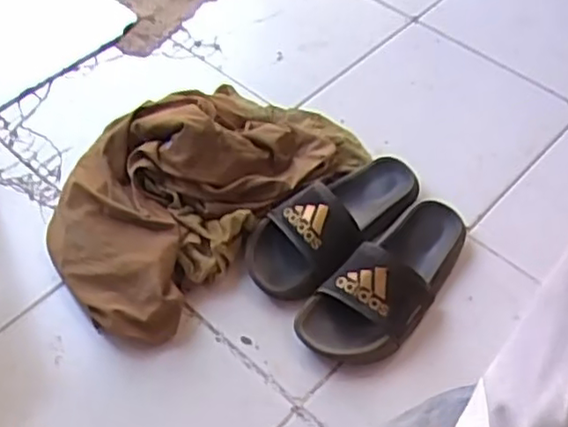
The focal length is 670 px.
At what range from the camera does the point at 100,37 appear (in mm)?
1230

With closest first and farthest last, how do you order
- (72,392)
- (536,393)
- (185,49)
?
(536,393) → (72,392) → (185,49)

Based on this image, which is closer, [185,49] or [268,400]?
[268,400]

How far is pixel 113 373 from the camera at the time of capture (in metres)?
0.75

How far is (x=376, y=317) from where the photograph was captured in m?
0.74

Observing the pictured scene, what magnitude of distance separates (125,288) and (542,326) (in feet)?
1.82

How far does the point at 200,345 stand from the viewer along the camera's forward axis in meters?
0.78

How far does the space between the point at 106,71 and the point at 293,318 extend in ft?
1.83

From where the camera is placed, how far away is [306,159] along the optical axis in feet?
2.92

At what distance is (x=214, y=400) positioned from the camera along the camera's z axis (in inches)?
29.17

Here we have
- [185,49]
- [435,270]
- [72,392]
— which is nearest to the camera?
[72,392]

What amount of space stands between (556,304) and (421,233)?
0.51 meters

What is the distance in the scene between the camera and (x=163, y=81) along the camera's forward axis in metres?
1.12

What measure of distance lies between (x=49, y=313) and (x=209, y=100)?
1.094ft

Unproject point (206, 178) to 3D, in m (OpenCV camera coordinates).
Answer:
(-0.096, -0.043, 0.832)

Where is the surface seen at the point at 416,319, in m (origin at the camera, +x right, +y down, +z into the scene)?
(0.150, 0.121, 0.755)

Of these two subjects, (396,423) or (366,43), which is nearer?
(396,423)

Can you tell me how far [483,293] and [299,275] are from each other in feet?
0.75

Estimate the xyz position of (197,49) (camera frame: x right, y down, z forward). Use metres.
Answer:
(-0.144, -0.272, 1.126)

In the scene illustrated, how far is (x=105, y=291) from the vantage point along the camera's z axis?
77.3cm

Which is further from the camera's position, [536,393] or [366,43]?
[366,43]

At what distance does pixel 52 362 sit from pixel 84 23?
71.6 cm

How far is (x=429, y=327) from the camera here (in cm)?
77.5
